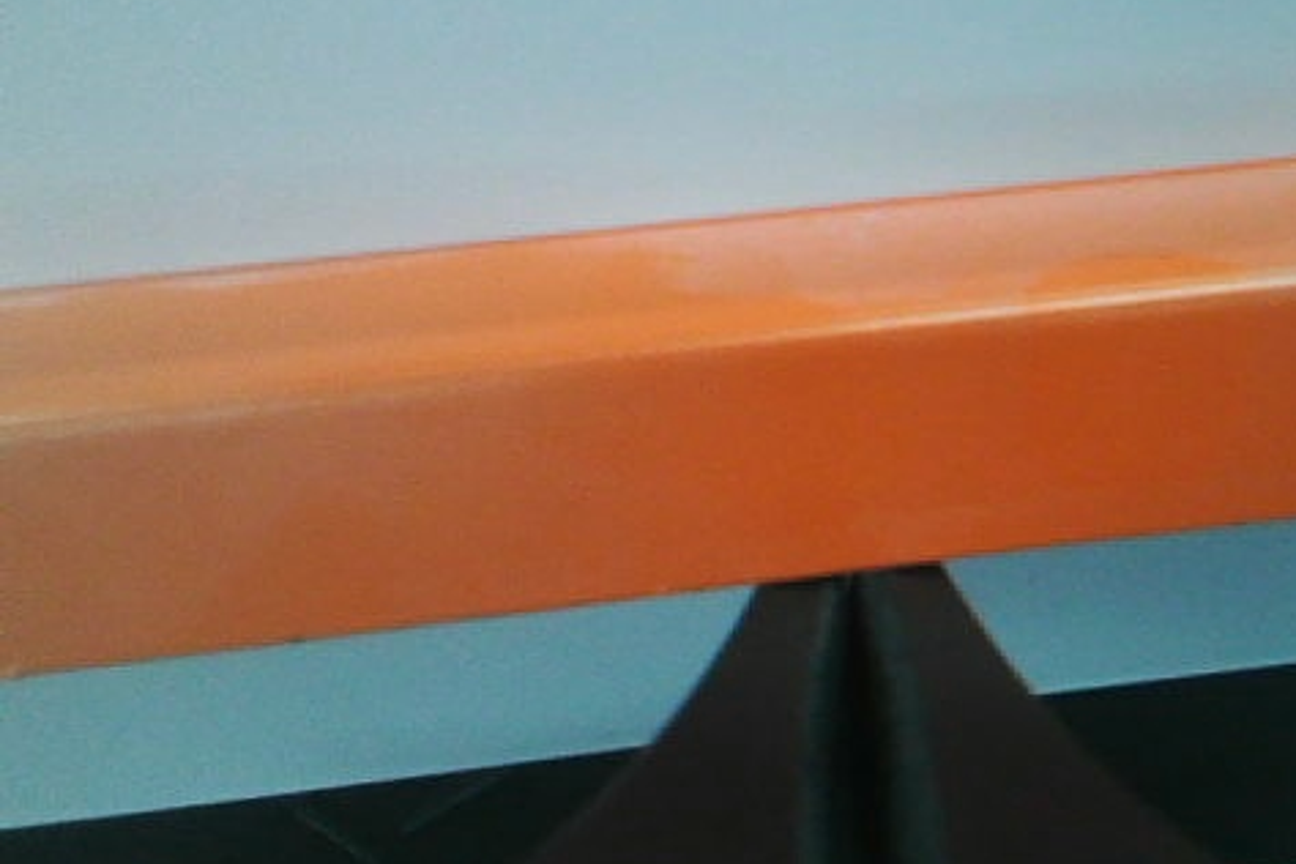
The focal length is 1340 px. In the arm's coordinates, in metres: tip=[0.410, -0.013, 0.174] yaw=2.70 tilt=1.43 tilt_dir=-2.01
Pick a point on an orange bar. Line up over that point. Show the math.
Orange bar: pixel (277, 452)
Going straight down, the gripper lands at: (849, 597)
Offset right in the picture ≈ -0.044 m
Offset up in the picture ≈ -0.004 m
Picture right, in the arm's axes = (cos(yaw), sin(yaw)) = (cos(2.70), sin(2.70)) = (-0.904, 0.427)
Picture up, in the arm's axes = (-sin(yaw), cos(yaw)) = (-0.427, -0.904)
Move = offset right × picture right + offset up × picture up = -0.044 × (-0.904, 0.427) + (-0.004) × (-0.427, -0.904) = (0.041, -0.015) m
New position = tip + move = (0.410, -0.013) + (0.041, -0.015) = (0.451, -0.028) m
Distance to move = √(0.041² + (-0.015)²) = 0.044 m
Already lined up (within 0.02 m)? 0.044 ≥ 0.02, so no
